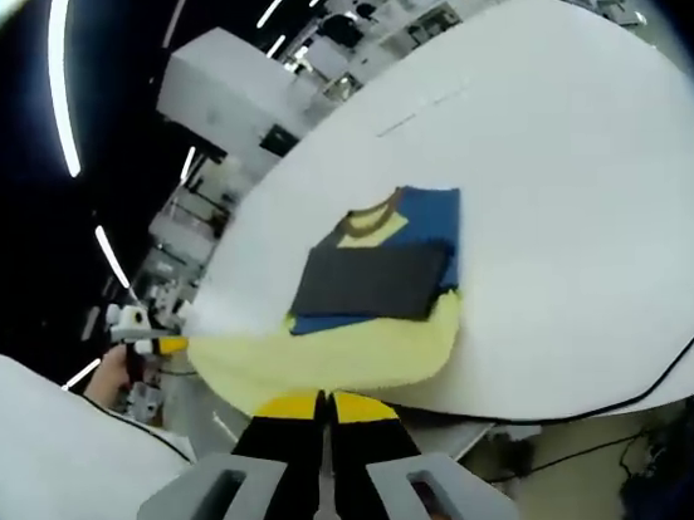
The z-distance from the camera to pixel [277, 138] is 259.8 centimeters.
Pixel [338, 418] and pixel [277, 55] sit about 652.0 centimeters from each other.
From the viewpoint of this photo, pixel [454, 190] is 33.2 centimeters away.
